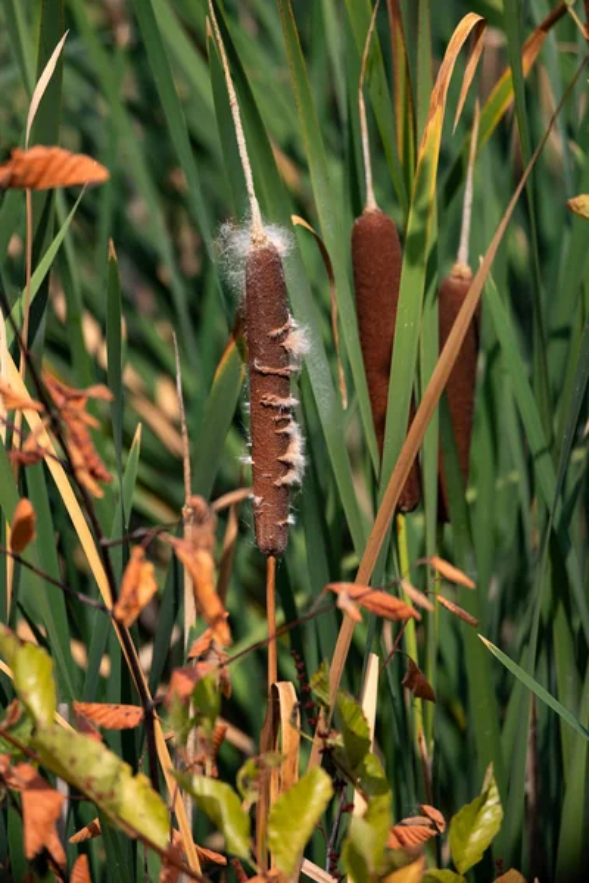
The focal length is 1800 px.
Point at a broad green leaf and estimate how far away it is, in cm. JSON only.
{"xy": [105, 782], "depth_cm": 87.4}
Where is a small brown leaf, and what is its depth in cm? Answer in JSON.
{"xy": [203, 586], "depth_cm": 84.3}
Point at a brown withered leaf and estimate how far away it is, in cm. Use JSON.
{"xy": [80, 430], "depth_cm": 85.3}
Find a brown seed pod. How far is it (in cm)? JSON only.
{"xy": [270, 396], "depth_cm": 109.3}
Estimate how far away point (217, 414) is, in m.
1.192
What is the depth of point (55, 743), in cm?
85.6
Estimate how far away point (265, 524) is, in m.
1.119
